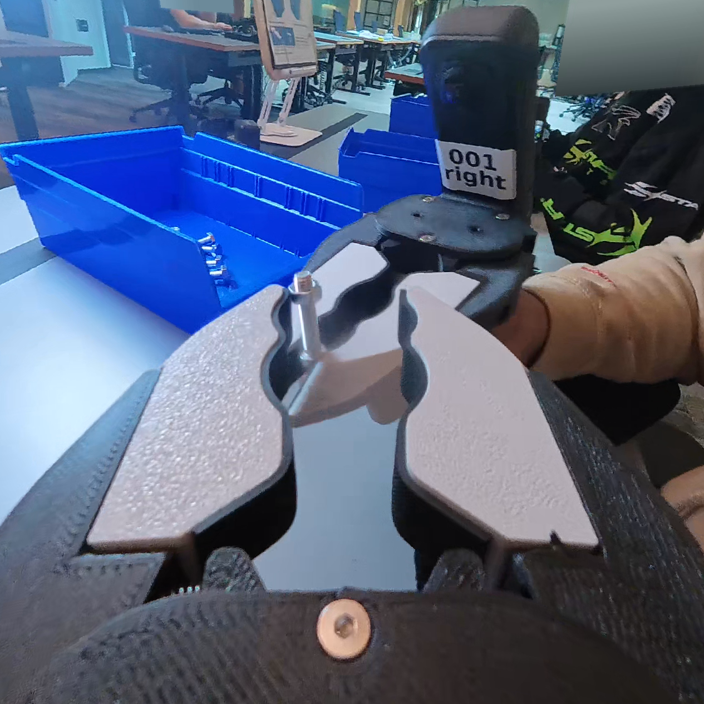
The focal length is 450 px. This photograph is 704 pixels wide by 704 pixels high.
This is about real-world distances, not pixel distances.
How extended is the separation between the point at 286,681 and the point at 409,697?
1.3cm

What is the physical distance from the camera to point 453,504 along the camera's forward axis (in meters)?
0.07

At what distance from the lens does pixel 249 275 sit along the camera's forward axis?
1.566ft

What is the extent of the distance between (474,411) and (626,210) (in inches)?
33.40

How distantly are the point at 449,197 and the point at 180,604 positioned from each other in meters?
0.23

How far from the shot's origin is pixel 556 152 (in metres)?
0.91

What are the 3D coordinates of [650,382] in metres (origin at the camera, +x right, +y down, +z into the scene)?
(0.235, 0.022, 0.359)

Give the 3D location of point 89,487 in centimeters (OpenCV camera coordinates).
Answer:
(-4.1, 2.1, 7.0)

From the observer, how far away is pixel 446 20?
16.9 cm

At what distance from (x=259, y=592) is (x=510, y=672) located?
2.9cm

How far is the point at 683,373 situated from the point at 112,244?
47.8 cm

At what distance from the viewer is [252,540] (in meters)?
0.07

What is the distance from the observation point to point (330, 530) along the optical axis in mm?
266

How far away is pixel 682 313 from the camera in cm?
32.8

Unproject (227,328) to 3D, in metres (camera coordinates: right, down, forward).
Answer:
(-0.030, -0.006, 0.106)

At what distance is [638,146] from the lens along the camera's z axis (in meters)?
0.80

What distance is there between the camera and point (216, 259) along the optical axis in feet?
1.58
